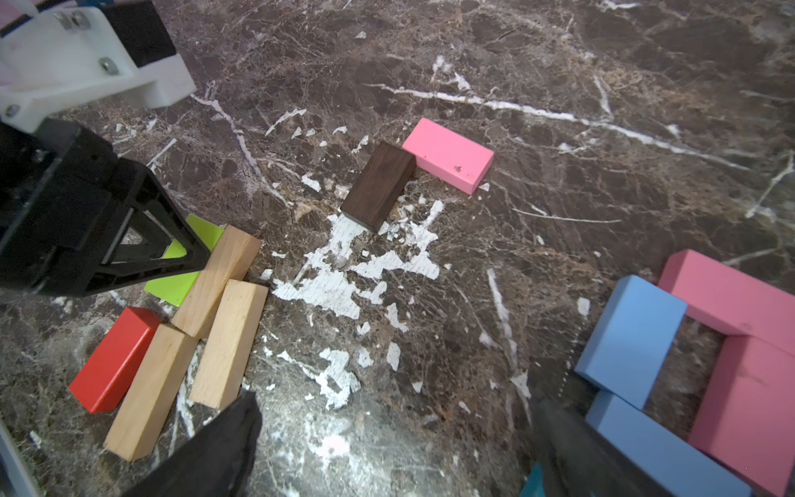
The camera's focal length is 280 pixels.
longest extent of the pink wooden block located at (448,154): 62 mm
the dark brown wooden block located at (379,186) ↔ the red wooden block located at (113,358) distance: 217 mm
